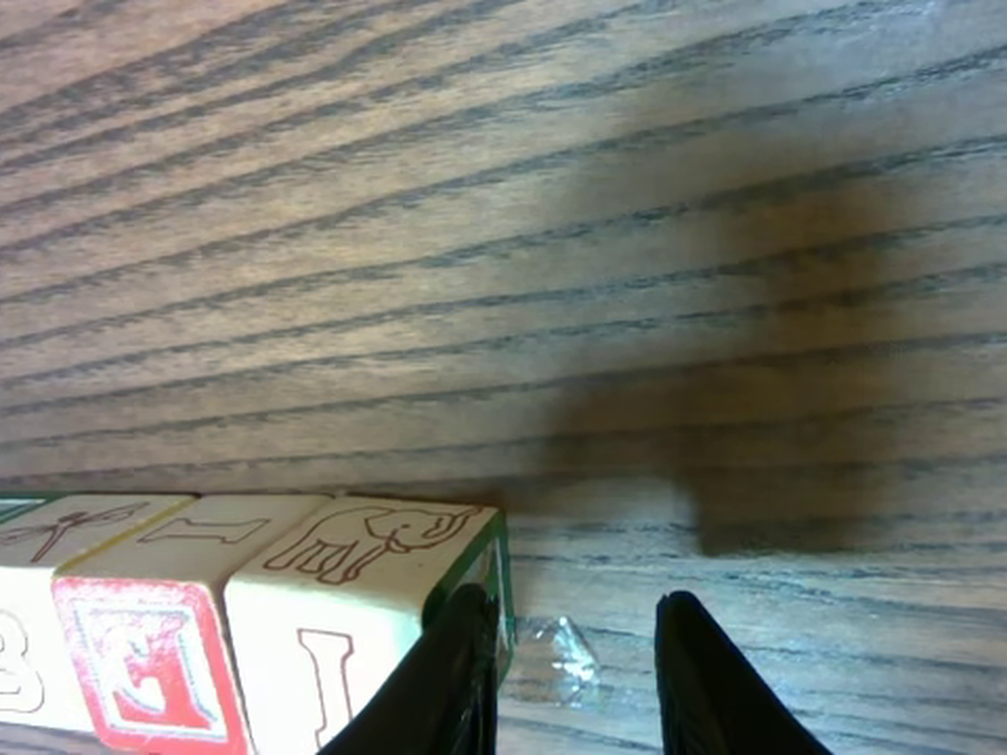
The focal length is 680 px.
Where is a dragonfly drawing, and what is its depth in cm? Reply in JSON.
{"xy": [78, 521], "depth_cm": 12.0}
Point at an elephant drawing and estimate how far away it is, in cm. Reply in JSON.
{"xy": [361, 533], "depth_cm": 10.7}
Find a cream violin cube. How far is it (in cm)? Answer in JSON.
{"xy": [330, 600], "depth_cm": 9.0}
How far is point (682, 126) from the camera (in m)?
0.093
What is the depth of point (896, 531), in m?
0.100
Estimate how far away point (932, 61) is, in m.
0.084
